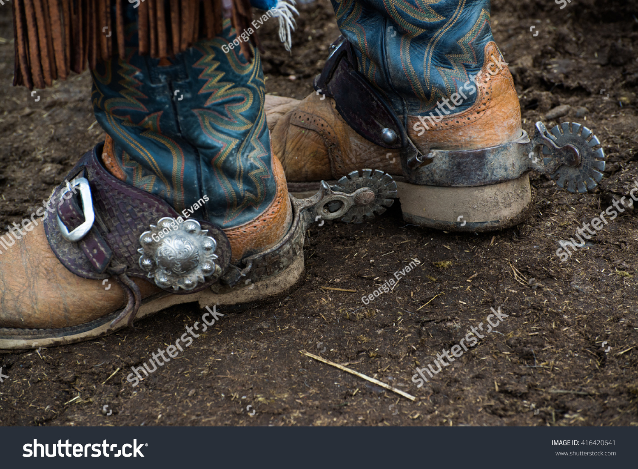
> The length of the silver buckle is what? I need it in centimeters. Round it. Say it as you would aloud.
four centimetres
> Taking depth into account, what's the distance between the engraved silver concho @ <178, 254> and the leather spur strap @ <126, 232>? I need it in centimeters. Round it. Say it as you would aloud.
three centimetres
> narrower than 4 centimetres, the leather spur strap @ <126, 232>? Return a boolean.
false
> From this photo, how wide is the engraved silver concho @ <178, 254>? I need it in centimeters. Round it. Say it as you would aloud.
five centimetres
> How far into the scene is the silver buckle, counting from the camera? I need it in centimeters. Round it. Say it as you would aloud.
fifty-one centimetres
